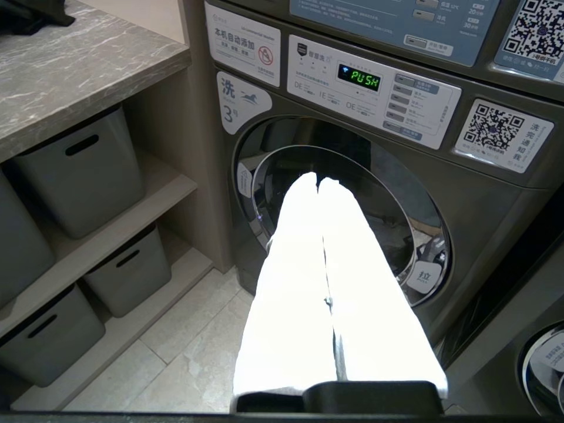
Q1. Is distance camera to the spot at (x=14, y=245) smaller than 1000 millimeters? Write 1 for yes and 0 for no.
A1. 1

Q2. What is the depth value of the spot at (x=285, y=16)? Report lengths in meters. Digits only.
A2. 0.592

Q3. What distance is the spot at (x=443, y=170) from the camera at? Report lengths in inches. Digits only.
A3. 23.8

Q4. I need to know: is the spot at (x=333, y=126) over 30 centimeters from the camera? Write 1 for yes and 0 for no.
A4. 1

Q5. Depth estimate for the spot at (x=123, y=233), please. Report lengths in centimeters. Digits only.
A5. 100.2

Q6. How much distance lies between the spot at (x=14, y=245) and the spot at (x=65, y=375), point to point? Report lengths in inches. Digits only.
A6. 21.8

